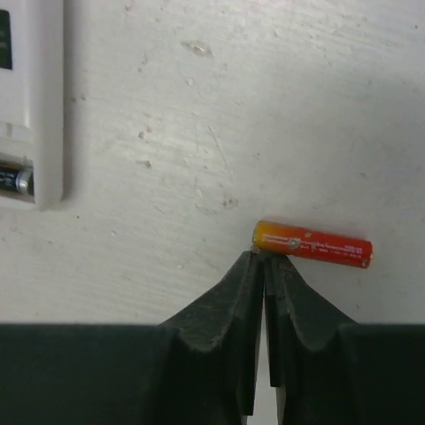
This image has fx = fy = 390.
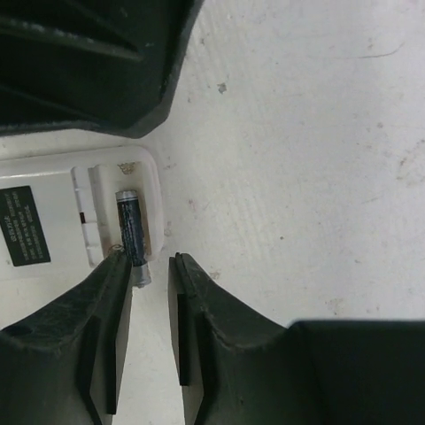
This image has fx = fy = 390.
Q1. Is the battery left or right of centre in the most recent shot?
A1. Left.

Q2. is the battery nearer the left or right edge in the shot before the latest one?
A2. Right.

